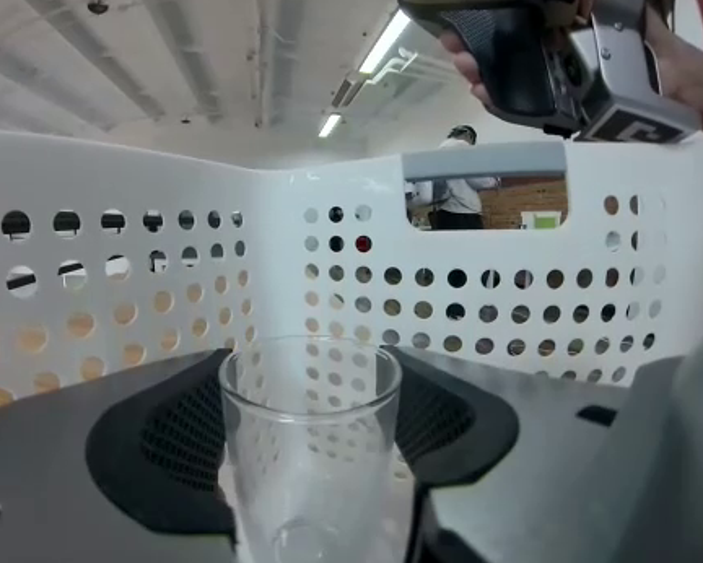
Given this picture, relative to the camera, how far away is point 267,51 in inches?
94.39

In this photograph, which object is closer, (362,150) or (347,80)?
(347,80)

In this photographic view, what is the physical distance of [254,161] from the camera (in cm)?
540.3

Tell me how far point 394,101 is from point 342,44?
6.108 feet

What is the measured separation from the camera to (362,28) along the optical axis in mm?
2217

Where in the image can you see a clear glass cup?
[308,472]

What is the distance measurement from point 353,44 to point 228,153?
13.532 ft

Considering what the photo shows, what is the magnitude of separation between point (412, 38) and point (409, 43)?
0.344 feet

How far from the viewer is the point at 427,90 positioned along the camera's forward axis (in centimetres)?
363.0

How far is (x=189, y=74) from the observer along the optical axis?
2.658m

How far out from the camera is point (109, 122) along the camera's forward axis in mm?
3482

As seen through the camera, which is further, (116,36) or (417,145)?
(417,145)

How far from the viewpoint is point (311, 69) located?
3.095 m

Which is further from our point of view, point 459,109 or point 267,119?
point 267,119

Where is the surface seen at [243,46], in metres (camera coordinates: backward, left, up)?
(-2.367, 1.484, 3.457)

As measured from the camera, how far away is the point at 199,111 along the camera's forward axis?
158.32 inches

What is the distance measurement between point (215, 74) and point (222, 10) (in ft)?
5.251

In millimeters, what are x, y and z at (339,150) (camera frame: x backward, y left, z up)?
(-6114, 246, 3566)
